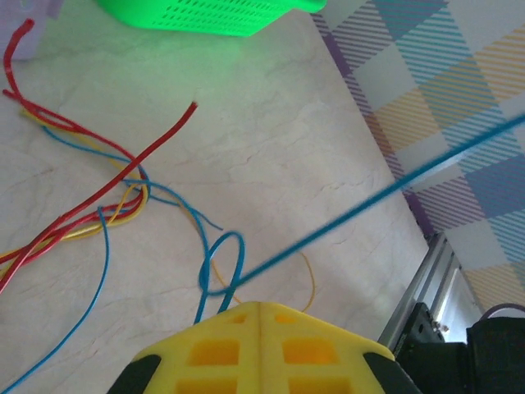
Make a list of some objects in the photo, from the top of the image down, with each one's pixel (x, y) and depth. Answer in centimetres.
- checkered cloth: [426, 77]; 54.6 cm
- red wire: [58, 233]; 18.8 cm

